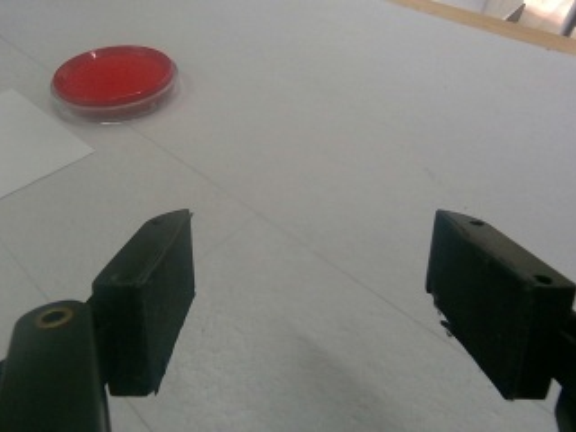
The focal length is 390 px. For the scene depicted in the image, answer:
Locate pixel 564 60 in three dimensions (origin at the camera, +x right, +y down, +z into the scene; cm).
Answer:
(21.7, -12.3, 31.2)

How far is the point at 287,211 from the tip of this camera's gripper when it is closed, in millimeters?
80

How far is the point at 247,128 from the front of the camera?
0.24 meters

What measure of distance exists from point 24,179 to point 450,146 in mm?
238

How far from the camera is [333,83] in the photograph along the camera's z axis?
27.8 cm

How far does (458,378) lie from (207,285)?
0.329 ft

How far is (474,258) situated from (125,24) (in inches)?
14.27

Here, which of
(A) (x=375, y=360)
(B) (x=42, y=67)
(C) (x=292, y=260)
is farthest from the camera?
(B) (x=42, y=67)

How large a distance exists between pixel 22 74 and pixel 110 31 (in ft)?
0.29

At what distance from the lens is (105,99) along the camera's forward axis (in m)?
0.23

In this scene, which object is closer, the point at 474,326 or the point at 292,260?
the point at 474,326

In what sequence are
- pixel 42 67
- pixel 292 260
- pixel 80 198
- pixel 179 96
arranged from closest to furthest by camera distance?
pixel 292 260
pixel 80 198
pixel 179 96
pixel 42 67

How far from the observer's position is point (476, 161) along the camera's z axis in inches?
8.80

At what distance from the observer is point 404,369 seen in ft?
0.46

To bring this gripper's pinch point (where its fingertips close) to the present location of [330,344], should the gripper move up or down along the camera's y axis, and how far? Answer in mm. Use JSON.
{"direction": "down", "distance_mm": 42}

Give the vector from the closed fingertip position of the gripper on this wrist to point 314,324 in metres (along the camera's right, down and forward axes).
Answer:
(0.004, 0.036, 0.039)

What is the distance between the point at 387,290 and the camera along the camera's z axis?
16.3cm

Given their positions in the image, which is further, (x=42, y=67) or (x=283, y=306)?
(x=42, y=67)

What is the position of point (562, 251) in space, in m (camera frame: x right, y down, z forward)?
(0.125, 0.016, 0.181)

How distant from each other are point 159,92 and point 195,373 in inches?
6.96

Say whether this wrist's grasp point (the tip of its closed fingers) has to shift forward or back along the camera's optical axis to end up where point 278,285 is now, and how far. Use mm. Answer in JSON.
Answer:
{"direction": "forward", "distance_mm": 51}

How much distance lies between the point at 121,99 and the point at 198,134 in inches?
1.99

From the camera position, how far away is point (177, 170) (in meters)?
0.21

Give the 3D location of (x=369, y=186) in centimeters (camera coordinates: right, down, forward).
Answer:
(4.3, -1.6, 20.7)

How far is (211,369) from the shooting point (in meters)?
0.14

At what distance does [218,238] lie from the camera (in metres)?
0.18

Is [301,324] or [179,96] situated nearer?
[301,324]
